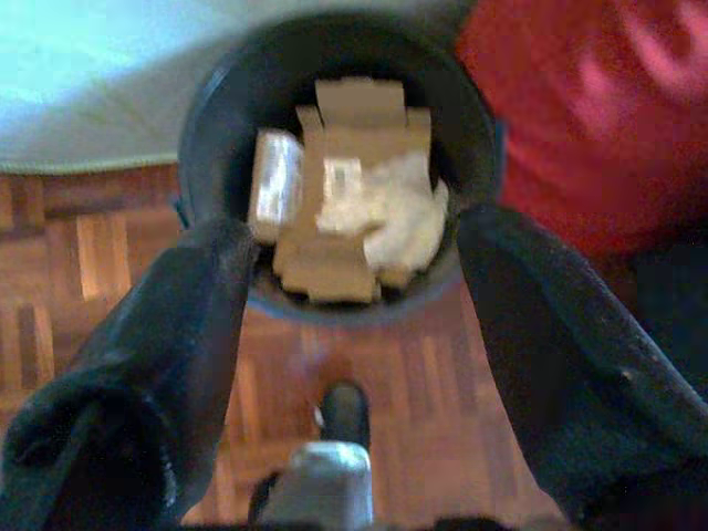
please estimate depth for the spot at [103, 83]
45.3 centimeters
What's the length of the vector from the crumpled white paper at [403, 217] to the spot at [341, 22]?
22.1 centimeters
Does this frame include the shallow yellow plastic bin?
no
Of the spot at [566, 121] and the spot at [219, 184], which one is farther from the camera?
the spot at [219, 184]
